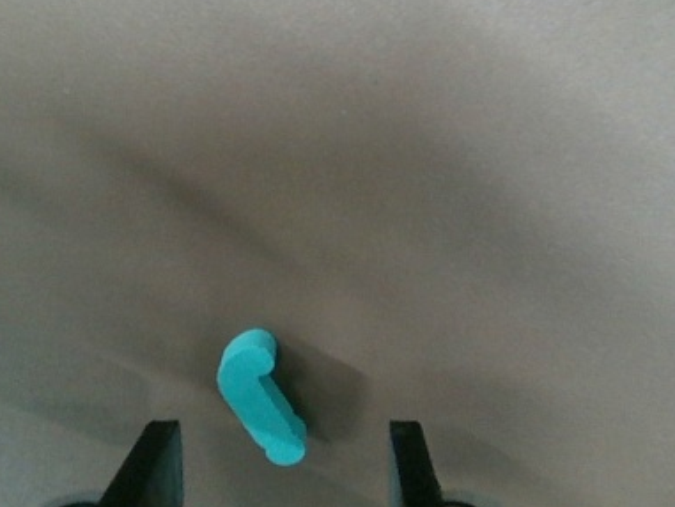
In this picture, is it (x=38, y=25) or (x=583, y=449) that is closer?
(x=38, y=25)

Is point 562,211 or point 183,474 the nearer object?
point 562,211

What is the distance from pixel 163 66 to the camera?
0.134 meters

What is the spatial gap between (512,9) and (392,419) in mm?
98

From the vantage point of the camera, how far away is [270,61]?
0.135m

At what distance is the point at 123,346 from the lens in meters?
0.159

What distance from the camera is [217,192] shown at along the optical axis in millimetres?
146

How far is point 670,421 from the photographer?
0.575 ft

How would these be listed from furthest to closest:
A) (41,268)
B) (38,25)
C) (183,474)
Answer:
(183,474) → (41,268) → (38,25)

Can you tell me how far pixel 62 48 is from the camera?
132 millimetres

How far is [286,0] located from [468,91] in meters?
0.041

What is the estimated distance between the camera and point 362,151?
0.472ft

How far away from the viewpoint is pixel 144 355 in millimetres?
160

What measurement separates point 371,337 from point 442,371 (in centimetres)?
2.0

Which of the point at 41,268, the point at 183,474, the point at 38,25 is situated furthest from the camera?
the point at 183,474

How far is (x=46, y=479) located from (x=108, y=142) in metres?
0.089

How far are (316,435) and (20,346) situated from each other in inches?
2.86

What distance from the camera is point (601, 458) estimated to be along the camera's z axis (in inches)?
7.03

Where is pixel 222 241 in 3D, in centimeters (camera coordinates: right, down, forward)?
(-2.5, -0.3, 15.0)

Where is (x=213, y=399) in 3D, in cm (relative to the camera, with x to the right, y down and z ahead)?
(-3.0, 3.5, 16.6)

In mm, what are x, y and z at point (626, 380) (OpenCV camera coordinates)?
(70, 30, 170)

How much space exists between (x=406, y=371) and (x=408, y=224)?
3.7 cm

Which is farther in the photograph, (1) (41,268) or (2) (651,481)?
(2) (651,481)
